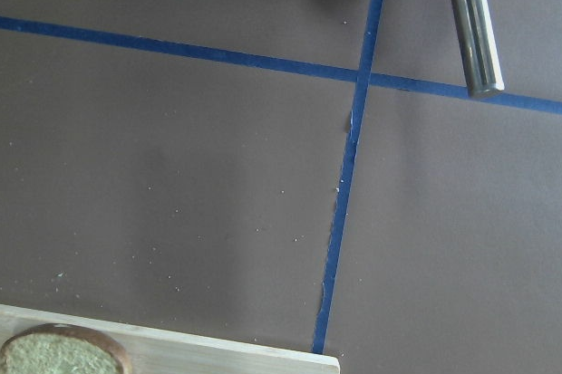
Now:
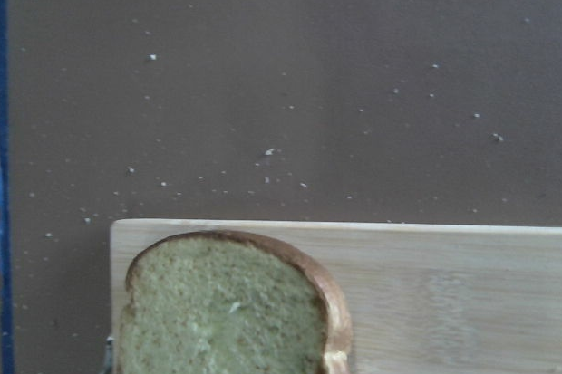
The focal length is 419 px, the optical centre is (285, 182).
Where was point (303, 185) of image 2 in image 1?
[77, 296]
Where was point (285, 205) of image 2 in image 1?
[66, 305]
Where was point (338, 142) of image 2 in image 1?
[100, 276]
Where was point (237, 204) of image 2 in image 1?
[37, 300]
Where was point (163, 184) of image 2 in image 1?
out of view
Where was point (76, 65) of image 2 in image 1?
out of view
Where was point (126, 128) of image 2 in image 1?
out of view
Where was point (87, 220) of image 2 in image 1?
out of view
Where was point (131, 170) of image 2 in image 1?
out of view
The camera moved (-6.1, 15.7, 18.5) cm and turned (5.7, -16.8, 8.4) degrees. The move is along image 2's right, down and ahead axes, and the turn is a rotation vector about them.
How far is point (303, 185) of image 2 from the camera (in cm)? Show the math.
Match in image 1: (77, 296)
Lens distortion: small
Corrected for the turn = (77, 296) rotated by (-5.7, 16.8, -8.4) degrees = (230, 349)
Disparity in y = 349 − 185 = 164 px
Pixels from centre = 349 − 182 = 167 px
Depth = (focal length × move down − pixels from centre × move ahead) / disparity = (419 × 15.7 − 167 × 18.5) / 164 = (6578.3 − 3089.5) / 164 = 3488.8 / 164 = 21.3 cm
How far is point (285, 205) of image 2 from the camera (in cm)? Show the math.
Match in image 1: (66, 305)
Lens distortion: small
Corrected for the turn = (66, 305) rotated by (-5.7, 16.8, -8.4) degrees = (221, 358)
Disparity in y = 358 − 205 = 153 px
Pixels from centre = 358 − 182 = 176 px
Depth = (focal length × move down − pixels from centre × move ahead) / disparity = (419 × 15.7 − 176 × 18.5) / 153 = (6578.3 − 3256) / 153 = 3322.3 / 153 = 21.7 cm
